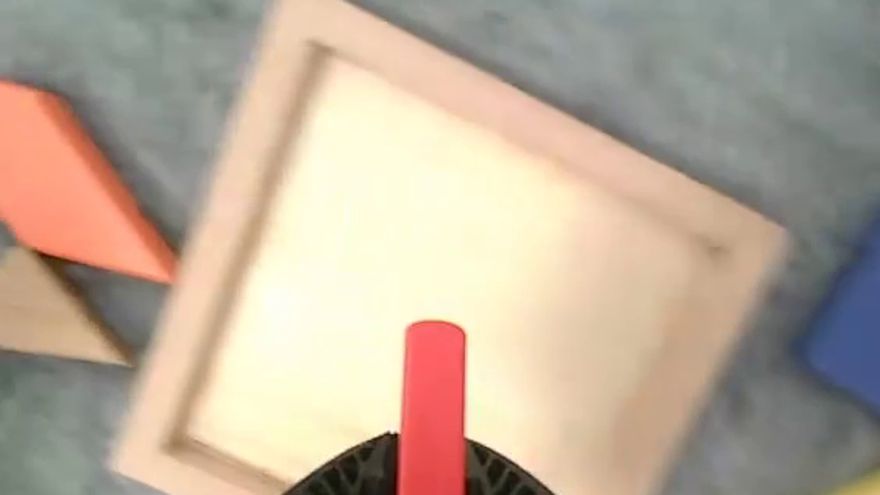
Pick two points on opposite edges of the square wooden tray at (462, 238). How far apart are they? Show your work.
Actual span: about 13.3 cm
Edge pixels: (195, 220), (688, 427)
Apparent span = sqrt((688 - 195)^2 + (427 - 220)^2) = 535 px
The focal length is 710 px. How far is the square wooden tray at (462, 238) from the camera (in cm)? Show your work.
Distance = focal length * actual span / apparent span = 710 * 13.3 / 535 = 17.7 cm
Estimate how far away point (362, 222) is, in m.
0.181
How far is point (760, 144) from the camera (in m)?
0.172
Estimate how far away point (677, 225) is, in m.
0.174
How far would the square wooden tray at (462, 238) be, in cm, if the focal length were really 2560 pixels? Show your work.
Distance = focal length * actual span / apparent span = 2560 * 13.3 / 535 = 63.6 cm
